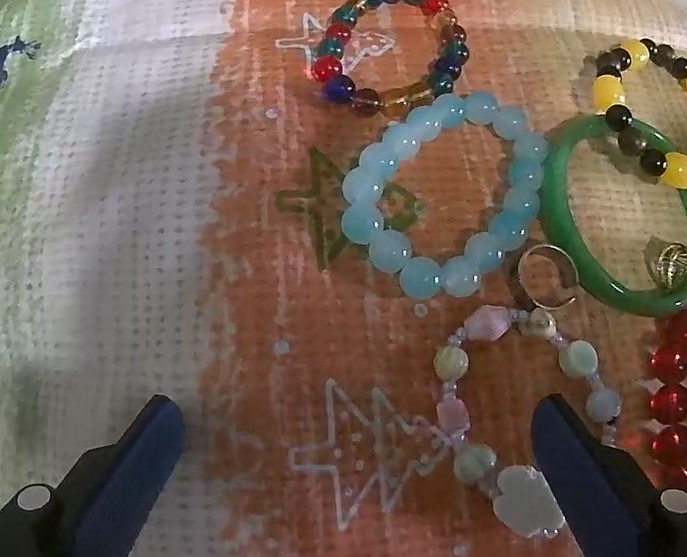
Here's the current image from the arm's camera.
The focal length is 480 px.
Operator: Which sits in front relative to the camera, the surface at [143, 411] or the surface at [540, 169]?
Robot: the surface at [143, 411]
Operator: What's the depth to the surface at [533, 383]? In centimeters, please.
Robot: 12.4cm
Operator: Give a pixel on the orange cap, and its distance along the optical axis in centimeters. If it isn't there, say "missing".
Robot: missing
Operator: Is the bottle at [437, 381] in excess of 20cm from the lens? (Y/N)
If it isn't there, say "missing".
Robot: missing
